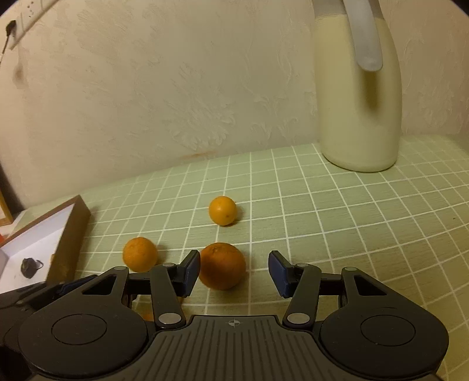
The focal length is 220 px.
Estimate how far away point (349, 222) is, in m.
0.209
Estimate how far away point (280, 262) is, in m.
0.111
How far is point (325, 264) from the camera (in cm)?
17.9
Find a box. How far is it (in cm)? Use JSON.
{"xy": [52, 240], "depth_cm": 31.5}
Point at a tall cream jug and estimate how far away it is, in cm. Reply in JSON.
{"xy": [359, 90], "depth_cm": 20.1}
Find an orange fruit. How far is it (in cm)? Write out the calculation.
Pixel: (222, 262)
Opposite edges: (221, 290), (224, 243)
Span in pixels = √((224 − 221)² + (290 − 243)²) = 47 px
True span ≈ 4.0 cm
Distance = focal length × true span / span in pixels = 220 × 4.0 / 47 = 18.7 cm
